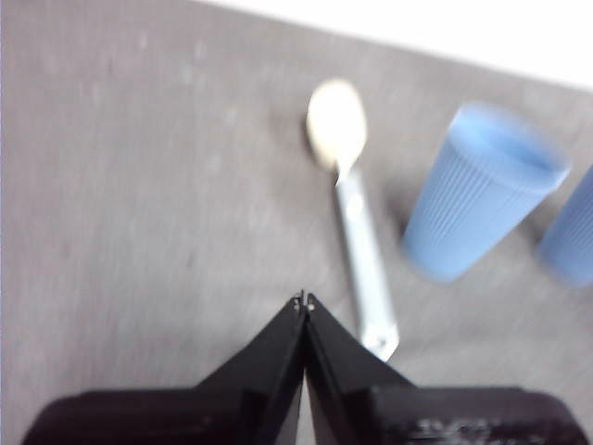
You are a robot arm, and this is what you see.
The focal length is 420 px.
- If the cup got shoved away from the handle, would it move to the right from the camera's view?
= yes
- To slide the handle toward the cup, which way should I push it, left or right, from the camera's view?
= right
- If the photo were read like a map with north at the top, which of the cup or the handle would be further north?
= the cup
